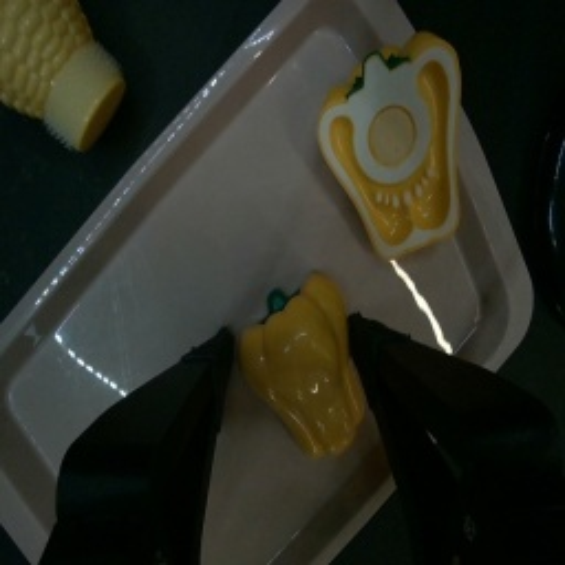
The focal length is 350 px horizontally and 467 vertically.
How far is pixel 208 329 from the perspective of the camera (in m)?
0.153

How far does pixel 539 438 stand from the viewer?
0.236 feet

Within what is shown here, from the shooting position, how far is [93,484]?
69mm
